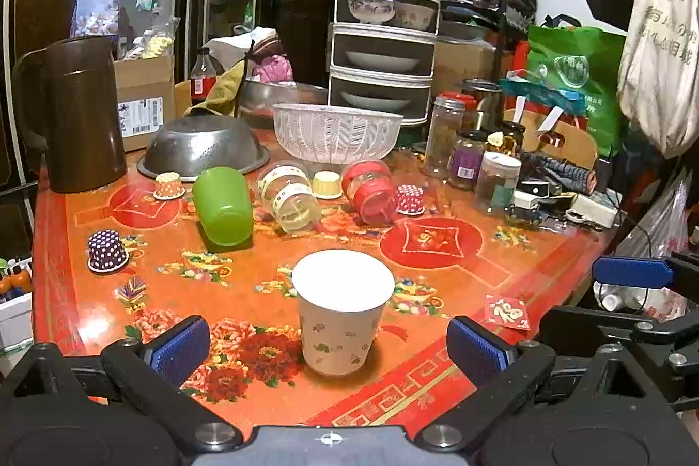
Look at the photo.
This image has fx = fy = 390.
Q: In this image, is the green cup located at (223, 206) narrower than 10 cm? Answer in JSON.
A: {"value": true}
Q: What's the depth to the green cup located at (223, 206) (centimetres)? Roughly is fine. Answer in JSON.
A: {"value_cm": 41}
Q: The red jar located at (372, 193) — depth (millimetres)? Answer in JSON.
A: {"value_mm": 475}
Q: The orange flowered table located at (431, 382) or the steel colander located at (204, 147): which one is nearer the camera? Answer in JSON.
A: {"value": "orange flowered table"}
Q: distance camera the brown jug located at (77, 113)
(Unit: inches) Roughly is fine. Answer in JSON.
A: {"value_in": 20}
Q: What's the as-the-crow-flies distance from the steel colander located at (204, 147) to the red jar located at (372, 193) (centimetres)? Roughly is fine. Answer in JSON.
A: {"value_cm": 31}
